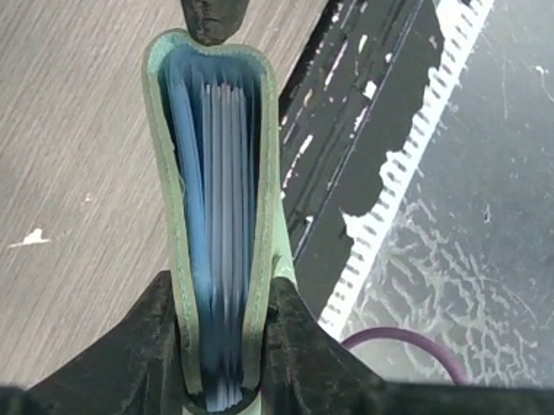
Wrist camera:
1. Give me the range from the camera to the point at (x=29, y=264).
349 millimeters
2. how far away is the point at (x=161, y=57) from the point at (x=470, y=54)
434 millimeters
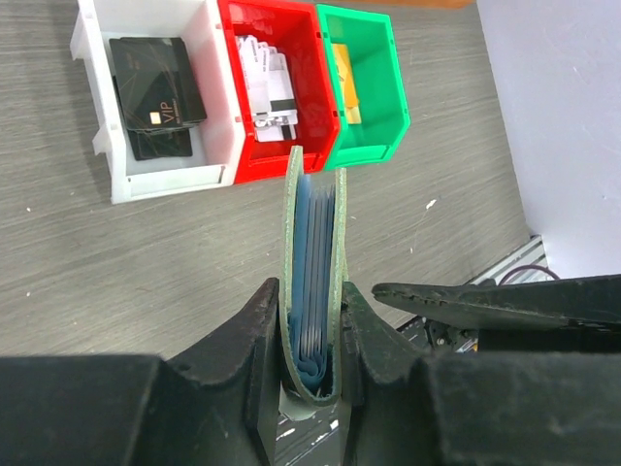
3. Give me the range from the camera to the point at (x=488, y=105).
801 millimeters
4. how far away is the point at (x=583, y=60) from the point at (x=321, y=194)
800 millimeters
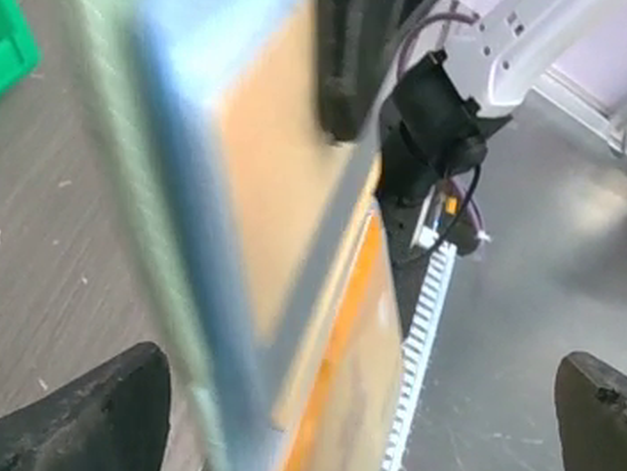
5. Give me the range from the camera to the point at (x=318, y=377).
144 millimeters
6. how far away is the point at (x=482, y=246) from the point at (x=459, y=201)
49 millimeters
